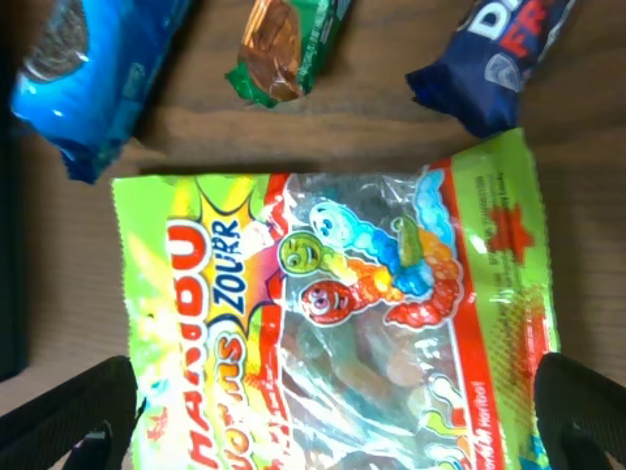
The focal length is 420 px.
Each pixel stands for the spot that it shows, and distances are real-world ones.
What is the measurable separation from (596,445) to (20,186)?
269 mm

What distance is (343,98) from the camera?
15.9 centimetres

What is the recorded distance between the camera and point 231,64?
0.577ft

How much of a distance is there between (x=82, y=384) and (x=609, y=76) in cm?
16.2

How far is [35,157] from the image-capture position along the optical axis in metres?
0.225

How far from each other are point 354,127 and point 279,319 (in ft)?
0.252

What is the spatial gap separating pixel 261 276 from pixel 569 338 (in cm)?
10.9

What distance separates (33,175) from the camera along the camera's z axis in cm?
22.6

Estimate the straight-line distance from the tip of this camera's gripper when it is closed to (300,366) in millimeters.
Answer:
61

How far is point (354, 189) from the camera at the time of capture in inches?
5.83

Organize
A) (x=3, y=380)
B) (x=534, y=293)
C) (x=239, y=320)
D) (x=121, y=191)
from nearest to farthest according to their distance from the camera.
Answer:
(x=534, y=293) < (x=239, y=320) < (x=121, y=191) < (x=3, y=380)

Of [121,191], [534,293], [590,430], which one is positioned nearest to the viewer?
[590,430]

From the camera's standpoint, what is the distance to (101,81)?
6.34 inches

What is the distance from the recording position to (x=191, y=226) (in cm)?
17.5

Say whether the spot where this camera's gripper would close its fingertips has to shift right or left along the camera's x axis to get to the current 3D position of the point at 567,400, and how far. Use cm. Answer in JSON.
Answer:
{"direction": "right", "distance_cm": 4.6}

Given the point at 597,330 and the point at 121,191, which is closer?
the point at 597,330

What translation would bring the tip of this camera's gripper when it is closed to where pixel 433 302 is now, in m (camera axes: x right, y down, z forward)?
(0.035, -0.013, 0.040)

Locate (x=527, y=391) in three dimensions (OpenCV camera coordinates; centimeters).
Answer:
(6.6, 4.8, 12.6)

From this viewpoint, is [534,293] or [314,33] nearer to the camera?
[534,293]

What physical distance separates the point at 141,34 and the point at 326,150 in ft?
0.273

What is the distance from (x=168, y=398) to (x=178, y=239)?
0.071m

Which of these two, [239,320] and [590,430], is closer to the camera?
[590,430]

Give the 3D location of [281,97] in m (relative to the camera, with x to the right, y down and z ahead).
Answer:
(-0.011, -0.049, 0.150)

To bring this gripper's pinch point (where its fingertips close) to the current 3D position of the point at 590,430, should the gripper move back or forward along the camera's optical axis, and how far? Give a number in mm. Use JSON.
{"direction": "back", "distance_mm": 21}

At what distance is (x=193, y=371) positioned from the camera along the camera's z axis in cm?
17.5

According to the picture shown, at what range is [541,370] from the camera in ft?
0.299

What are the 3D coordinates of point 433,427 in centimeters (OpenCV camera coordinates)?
(4.0, 6.3, 13.8)
